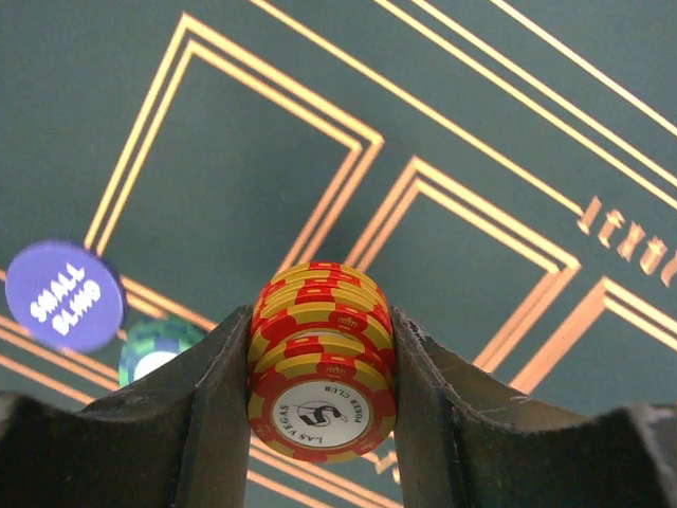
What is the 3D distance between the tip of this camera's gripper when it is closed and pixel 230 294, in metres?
0.05

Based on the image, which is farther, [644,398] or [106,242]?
[644,398]

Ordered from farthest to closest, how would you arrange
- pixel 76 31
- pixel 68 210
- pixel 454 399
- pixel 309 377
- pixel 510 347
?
pixel 510 347
pixel 68 210
pixel 76 31
pixel 309 377
pixel 454 399

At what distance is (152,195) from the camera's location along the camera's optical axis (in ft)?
0.56

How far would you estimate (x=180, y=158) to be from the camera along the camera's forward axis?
0.17 m

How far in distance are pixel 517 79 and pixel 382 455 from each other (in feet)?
0.43

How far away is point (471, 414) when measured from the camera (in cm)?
6.7

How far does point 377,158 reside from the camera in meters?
0.17

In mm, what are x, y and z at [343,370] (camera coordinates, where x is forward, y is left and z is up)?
(104, -1, -26)

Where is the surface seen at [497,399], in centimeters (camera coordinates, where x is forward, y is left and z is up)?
(7.6, -2.6, -2.4)

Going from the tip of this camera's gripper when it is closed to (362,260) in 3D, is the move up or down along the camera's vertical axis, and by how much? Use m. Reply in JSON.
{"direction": "up", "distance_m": 0.025}

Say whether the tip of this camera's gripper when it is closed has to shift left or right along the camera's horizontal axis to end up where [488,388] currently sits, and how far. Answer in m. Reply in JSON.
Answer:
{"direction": "right", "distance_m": 0.032}

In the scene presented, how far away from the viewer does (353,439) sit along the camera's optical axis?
0.12 m

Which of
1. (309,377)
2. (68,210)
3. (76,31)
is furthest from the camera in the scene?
(68,210)

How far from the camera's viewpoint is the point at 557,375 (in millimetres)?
199

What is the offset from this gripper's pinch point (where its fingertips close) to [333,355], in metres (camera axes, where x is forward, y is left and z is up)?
(-0.042, -0.005, 0.005)

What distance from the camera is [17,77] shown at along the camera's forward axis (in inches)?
6.10

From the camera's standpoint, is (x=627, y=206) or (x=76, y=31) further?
(x=627, y=206)

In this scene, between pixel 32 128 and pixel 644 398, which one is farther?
pixel 644 398

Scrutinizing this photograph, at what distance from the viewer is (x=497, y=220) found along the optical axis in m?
0.17

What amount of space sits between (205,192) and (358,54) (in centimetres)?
7.2

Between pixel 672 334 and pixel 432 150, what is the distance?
5.11 inches

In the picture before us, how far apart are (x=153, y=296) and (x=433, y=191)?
0.12 m

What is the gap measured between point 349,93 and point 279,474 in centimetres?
17.3

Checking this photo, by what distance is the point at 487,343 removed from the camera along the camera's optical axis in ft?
0.63

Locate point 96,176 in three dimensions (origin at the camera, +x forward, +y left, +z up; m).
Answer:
(0.167, 0.089, 0.029)

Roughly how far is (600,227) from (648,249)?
0.90 inches
